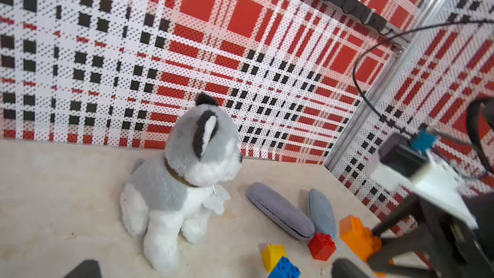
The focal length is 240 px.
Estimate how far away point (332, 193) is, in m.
0.748
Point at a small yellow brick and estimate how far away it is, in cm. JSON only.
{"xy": [273, 253], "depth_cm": 42.8}
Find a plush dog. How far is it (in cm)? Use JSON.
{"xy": [172, 194], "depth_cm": 34.4}
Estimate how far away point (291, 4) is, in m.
0.566
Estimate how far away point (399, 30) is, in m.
0.697
